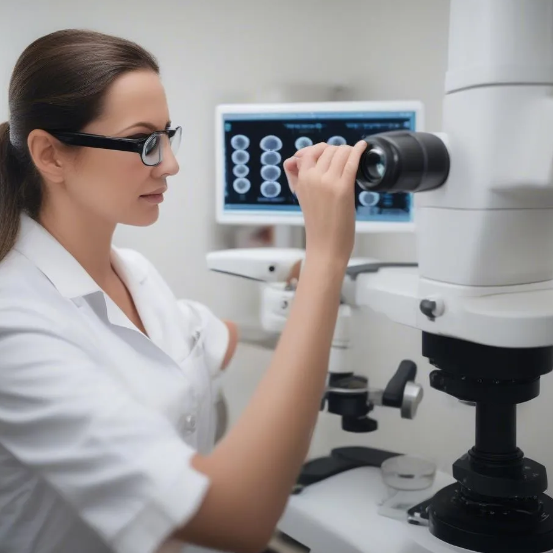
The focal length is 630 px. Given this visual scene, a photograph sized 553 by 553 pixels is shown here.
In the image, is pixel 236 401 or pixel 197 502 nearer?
pixel 197 502

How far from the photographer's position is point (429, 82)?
1.62 m

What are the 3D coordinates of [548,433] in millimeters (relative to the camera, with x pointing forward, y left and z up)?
(1523, -659, -381)

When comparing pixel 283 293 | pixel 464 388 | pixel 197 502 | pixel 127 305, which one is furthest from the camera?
pixel 283 293

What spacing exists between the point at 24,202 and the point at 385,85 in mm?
1112

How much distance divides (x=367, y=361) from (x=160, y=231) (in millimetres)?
705

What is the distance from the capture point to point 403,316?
2.63 ft

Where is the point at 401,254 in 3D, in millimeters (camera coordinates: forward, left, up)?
(1740, -345, 62)

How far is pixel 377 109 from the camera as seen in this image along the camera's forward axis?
4.64ft

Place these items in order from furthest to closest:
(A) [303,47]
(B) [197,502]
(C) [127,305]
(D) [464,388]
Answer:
(A) [303,47], (C) [127,305], (D) [464,388], (B) [197,502]

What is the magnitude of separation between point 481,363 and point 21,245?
0.60 meters

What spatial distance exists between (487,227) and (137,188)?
1.48ft

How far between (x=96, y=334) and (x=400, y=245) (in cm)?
110

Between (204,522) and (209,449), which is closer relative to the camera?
(204,522)

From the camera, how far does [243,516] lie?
0.56 meters

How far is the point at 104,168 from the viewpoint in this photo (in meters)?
0.83

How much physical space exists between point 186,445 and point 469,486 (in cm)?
39

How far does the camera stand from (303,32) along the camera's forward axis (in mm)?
1729

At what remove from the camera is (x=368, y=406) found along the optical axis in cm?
107

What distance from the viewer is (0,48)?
1577 mm

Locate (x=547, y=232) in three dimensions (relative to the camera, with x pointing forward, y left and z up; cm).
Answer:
(75, -33, 5)

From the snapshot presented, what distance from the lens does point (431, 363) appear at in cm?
80
